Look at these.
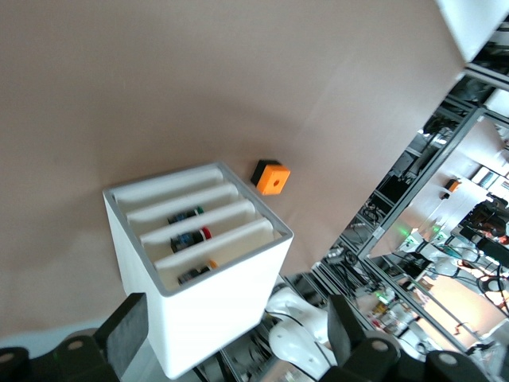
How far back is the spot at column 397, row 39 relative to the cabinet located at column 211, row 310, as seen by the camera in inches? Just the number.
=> 13
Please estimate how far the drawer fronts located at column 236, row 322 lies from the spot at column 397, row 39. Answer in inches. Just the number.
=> 36
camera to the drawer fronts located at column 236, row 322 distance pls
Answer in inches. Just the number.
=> 28
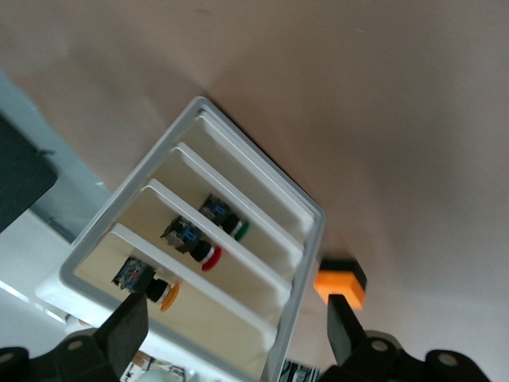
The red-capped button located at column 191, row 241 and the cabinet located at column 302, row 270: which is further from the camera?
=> cabinet
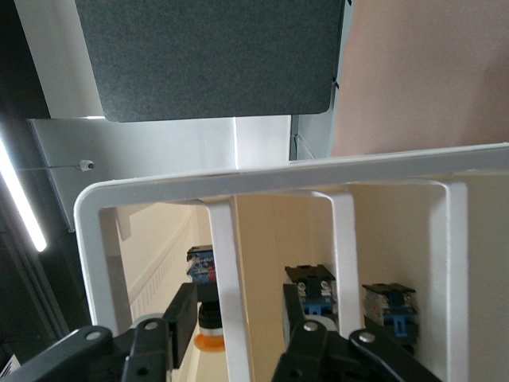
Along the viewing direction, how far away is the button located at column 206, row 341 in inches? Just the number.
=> 9
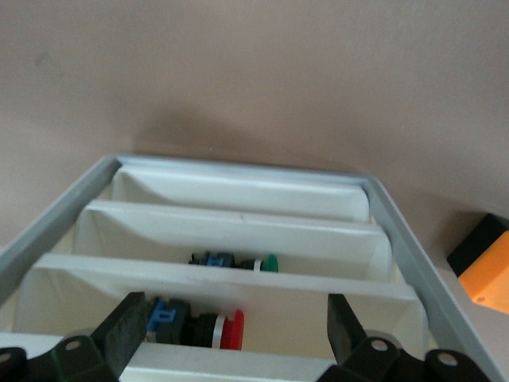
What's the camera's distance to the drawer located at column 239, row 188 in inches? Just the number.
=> 13
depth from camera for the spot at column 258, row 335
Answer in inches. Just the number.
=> 9
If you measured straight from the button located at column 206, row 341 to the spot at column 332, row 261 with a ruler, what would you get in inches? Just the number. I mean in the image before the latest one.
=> 5
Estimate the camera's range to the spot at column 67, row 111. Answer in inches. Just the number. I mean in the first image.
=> 20
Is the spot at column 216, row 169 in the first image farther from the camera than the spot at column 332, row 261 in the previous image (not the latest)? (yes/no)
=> yes
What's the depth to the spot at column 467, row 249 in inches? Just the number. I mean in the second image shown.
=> 18
